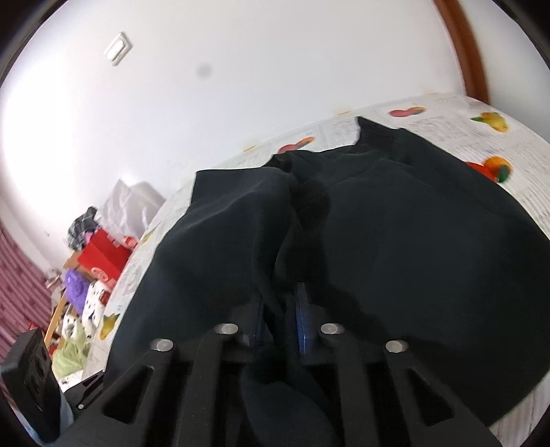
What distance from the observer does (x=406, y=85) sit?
0.344 metres

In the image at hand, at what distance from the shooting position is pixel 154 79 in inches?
14.65

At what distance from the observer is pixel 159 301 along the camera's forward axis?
14.3cm

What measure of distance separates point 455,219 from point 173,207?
1.808ft

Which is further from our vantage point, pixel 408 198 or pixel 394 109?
pixel 394 109

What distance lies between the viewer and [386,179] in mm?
155

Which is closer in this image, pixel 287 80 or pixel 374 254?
pixel 374 254

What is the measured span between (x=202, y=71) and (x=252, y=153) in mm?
256

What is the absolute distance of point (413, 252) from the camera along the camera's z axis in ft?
0.375

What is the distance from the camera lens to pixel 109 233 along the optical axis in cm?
57.1

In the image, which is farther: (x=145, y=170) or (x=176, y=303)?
(x=145, y=170)

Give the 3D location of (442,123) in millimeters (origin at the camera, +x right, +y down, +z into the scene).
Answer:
(262, -173, 231)

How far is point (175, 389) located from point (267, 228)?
0.117 m

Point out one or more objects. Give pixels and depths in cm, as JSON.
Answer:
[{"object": "black garment", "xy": [412, 258], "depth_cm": 11.3}, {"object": "red box", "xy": [102, 258], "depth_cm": 55.6}]

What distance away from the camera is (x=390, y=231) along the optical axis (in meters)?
0.130

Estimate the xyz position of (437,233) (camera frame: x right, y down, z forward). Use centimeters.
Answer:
(10.4, 0.2, 11.2)

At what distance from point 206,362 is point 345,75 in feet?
1.725

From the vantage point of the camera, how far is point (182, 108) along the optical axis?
17.23 inches
